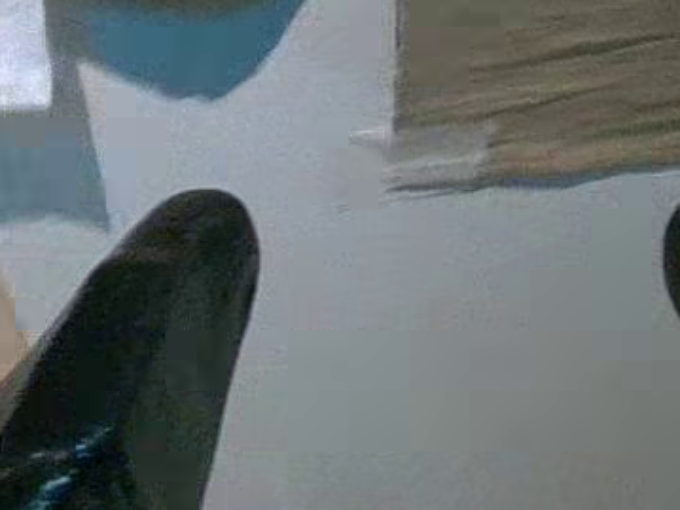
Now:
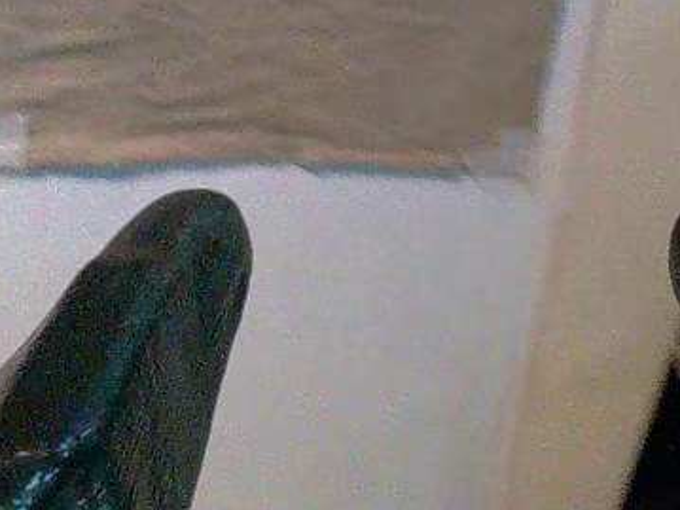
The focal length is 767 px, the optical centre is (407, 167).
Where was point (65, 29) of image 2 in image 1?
[584, 29]
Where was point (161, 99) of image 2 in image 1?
[647, 100]
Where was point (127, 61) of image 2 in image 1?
[632, 61]
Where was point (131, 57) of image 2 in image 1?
[638, 57]
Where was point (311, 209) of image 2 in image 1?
out of view
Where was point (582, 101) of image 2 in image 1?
out of view
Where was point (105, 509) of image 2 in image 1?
on the gripper
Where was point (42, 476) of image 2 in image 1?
on the gripper
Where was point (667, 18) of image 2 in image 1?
out of view
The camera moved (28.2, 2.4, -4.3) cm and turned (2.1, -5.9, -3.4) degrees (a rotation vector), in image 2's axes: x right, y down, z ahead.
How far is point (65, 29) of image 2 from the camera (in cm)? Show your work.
Same point in image 1: (584, 29)
Lens distortion: small
Without the rotation = (584, 29) rotated by (-2.1, 5.9, 3.4) degrees = (676, 67)
Parallax in x = 676 - 65 = 611 px
Pixels from centre = 676 - 407 = 269 px
Depth = (focal length * move right - pixels from centre * move ahead) / parallax = (767 * 28.2 - 269 * (-4.3)) / 611 = (21629.4 - (-1156.7)) / 611 = 22786.1 / 611 = 37.3 cm
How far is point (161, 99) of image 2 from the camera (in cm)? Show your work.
Same point in image 1: (647, 100)
Lens distortion: small
Without the rotation = (647, 100) rotated by (-2.1, 5.9, 3.4) degrees = (739, 143)
Parallax in x = 739 - 161 = 578 px
Pixels from centre = 739 - 407 = 332 px
Depth = (focal length * move right - pixels from centre * move ahead) / parallax = (767 * 28.2 - 332 * (-4.3)) / 578 = (21629.4 - (-1427.6)) / 578 = 23057 / 578 = 39.9 cm
